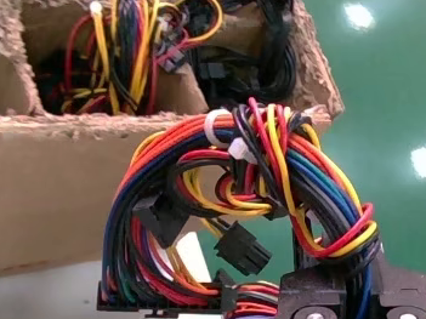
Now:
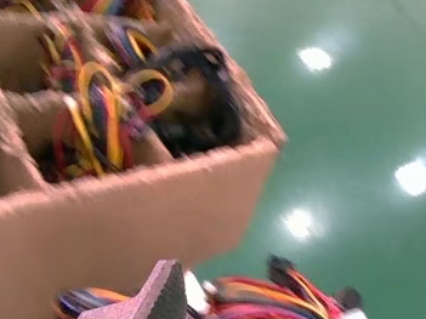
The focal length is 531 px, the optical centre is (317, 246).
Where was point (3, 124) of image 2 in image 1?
[3, 17]
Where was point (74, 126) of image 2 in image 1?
[95, 41]
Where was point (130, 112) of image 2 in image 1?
[167, 37]
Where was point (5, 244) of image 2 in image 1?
out of view
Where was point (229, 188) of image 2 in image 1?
hidden
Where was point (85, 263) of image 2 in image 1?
[74, 212]
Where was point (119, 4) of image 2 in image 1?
out of view
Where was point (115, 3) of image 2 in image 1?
out of view
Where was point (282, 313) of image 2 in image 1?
out of view
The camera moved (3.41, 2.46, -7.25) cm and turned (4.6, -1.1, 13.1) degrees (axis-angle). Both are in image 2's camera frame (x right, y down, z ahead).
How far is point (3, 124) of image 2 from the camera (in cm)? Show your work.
Same point in image 1: (3, 17)
Lens distortion: small
Without the rotation = (3, 17) rotated by (-4.6, 1.1, -13.1) degrees = (-13, 140)
Shift in x = -13 - 3 = -16 px
Pixels from centre = -13 - 317 = -330 px
Depth = (focal length * move right - pixels from centre * move ahead) / shift = (531 * 3.41 - (-330) * (-7.25)) / (-16) = (1810.71 - 2392.5) / (-16) = -581.79 / (-16) = 36.4 cm
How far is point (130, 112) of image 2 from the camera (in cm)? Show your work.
Same point in image 1: (167, 37)
Lens distortion: small
Without the rotation = (167, 37) rotated by (-4.6, 1.1, -13.1) degrees = (144, 122)
Shift in x = 144 - 130 = 14 px
Pixels from centre = 144 - 317 = -173 px
Depth = (focal length * move right - pixels from centre * move ahead) / shift = (531 * 3.41 - (-173) * (-7.25)) / 14 = (1810.71 - 1254.25) / 14 = 556.46 / 14 = 39.7 cm
